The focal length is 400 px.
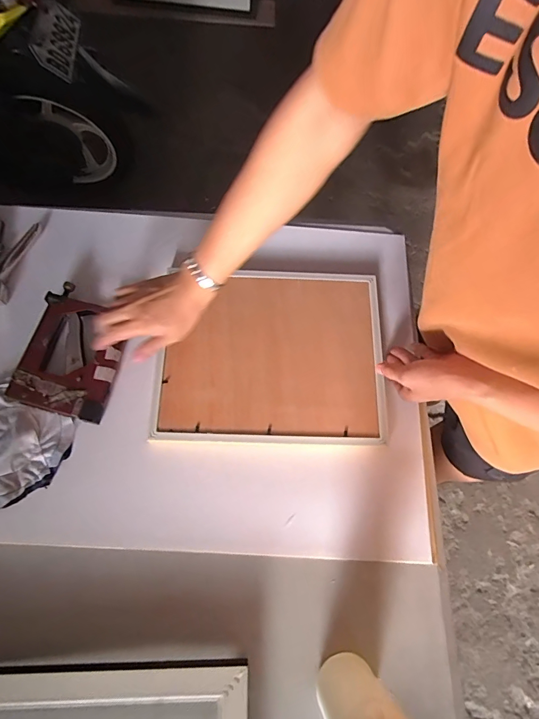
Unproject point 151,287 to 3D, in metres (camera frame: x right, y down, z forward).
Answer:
(-0.150, -0.092, 0.507)

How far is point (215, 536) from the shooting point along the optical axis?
500 millimetres

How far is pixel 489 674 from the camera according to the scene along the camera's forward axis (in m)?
1.05

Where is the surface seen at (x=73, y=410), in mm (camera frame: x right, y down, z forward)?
(-264, 69, 534)

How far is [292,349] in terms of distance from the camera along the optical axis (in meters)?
0.59

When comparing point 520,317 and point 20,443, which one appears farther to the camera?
point 20,443

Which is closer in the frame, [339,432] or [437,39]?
[437,39]

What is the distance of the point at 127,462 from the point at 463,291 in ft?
1.46

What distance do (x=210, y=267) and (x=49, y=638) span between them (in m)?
0.46

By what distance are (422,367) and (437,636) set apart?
32.3 cm

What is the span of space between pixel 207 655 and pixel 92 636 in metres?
0.13

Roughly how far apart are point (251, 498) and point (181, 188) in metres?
1.80

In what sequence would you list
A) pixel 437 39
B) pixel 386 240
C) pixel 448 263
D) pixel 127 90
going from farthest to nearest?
pixel 127 90 > pixel 386 240 > pixel 448 263 > pixel 437 39

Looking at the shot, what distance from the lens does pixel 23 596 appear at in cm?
46.6

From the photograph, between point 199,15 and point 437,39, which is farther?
point 199,15

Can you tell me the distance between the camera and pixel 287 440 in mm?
536

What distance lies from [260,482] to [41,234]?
516 mm

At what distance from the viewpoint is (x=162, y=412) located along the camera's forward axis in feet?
1.78

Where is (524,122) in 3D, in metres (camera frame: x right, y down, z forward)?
(0.141, -0.131, 0.219)

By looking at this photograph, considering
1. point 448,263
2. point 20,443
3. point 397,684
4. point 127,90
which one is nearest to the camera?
point 448,263

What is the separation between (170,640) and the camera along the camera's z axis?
0.46 metres

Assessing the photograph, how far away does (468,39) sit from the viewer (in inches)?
8.70

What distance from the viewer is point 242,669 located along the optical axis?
435 mm
